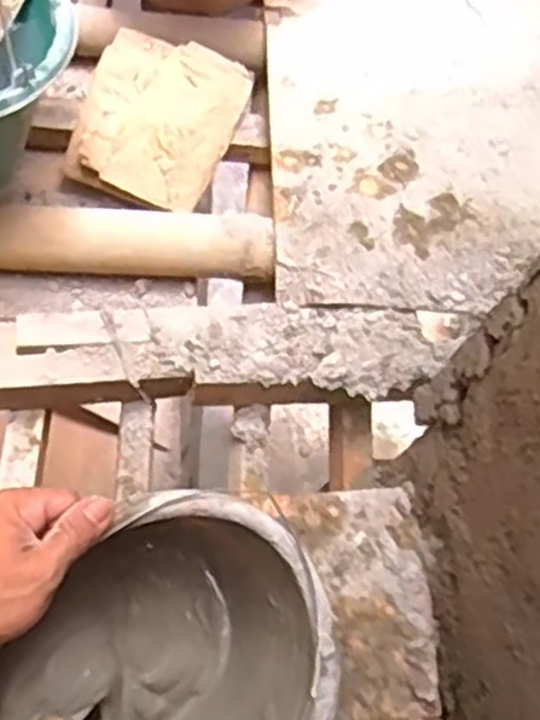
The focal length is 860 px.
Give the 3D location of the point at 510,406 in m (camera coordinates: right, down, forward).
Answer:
(0.154, 0.030, 0.597)

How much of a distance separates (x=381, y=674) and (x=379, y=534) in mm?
114

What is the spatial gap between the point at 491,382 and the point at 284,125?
375 millimetres

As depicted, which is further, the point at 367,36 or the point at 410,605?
the point at 367,36

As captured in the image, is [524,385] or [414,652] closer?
[524,385]

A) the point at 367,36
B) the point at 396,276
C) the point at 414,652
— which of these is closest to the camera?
the point at 414,652

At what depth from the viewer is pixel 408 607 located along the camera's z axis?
75.6 cm

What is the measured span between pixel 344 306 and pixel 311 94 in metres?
0.24

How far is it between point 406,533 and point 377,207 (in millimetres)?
304

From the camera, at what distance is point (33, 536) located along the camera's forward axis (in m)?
0.49

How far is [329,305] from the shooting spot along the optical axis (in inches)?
31.53

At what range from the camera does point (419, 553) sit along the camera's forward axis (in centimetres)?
77.0

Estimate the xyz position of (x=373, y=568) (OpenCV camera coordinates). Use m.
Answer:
(0.086, 0.179, 0.768)

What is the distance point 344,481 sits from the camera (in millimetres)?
817

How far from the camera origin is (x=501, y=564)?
61.1 centimetres

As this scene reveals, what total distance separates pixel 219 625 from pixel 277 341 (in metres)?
0.25

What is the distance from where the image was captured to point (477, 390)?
652 millimetres

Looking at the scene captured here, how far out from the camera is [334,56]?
92.2 cm

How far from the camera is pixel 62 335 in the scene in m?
0.76

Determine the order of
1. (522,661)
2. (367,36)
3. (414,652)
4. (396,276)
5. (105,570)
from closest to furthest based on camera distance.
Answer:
(522,661) → (105,570) → (414,652) → (396,276) → (367,36)

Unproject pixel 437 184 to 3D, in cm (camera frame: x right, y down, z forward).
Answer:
(16.0, -17.2, 87.2)

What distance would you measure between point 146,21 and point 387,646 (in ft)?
2.19

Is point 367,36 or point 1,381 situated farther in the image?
point 367,36
